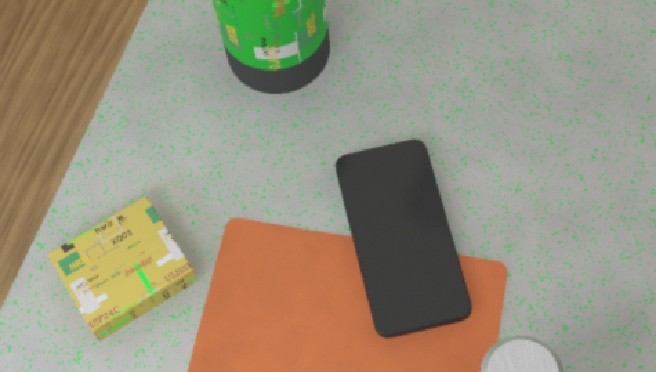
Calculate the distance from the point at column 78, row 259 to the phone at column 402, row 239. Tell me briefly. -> Just about 24.8 cm.
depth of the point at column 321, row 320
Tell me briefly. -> I'd say 90.7 cm.
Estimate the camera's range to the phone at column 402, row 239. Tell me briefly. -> I'd estimate 92.1 cm.
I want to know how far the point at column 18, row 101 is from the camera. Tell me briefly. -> Depth: 177.1 cm.
